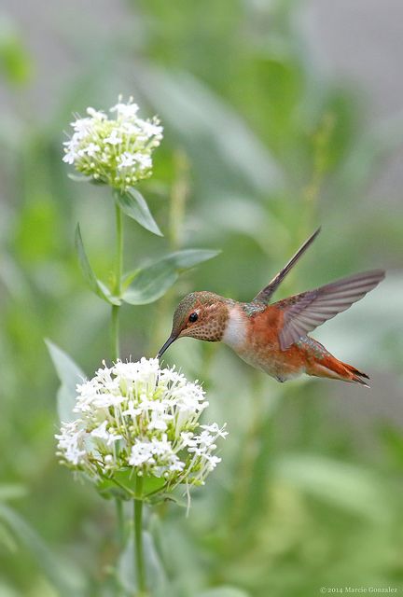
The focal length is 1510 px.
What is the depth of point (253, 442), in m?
0.773
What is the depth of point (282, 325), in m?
0.568
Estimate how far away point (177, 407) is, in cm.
55.2
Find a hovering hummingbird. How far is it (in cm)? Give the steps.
Pixel: (275, 324)
Endpoints: (173, 327), (383, 277)
Size in pixels = sqrt((383 - 173)^2 + (327 - 277)^2) = 216 px
Real size ≈ 8.1 cm
Distance from the camera = focal length * real size / size in pixels = 1510 * 8.1 / 216 = 56.6 cm
